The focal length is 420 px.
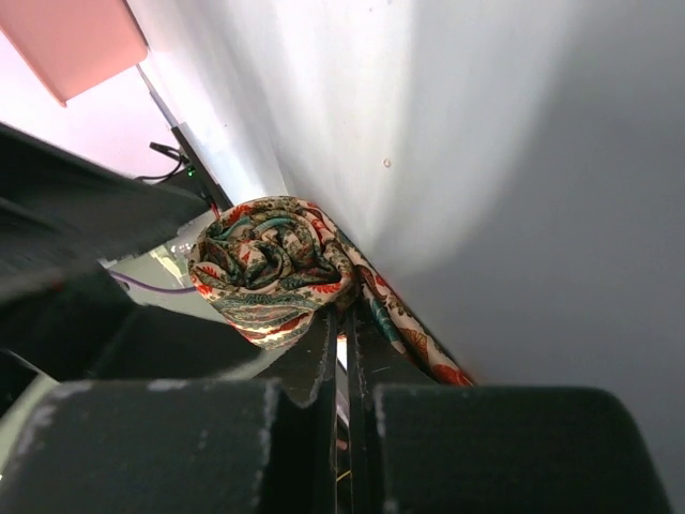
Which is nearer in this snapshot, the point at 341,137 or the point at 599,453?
the point at 599,453

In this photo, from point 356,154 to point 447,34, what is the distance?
44 millimetres

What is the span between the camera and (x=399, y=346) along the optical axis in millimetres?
112

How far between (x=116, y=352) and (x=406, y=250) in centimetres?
17.1

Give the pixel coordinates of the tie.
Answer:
[268, 268]

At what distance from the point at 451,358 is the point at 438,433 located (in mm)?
83

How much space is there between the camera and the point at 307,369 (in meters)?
0.08

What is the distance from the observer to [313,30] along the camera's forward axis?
0.08 metres

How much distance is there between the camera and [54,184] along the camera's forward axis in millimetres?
137

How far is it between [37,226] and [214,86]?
0.11 metres

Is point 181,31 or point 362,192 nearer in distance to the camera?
point 362,192

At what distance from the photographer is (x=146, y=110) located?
2.485 ft

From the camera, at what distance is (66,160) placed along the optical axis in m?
0.14

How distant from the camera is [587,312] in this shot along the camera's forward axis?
0.06m

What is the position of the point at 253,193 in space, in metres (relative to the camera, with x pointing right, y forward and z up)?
(-0.056, 0.276, 0.041)

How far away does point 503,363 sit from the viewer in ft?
0.28

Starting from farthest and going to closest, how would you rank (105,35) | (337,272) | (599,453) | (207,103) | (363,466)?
1. (105,35)
2. (207,103)
3. (337,272)
4. (363,466)
5. (599,453)

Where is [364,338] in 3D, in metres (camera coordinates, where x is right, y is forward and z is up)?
(0.007, 0.103, -0.021)
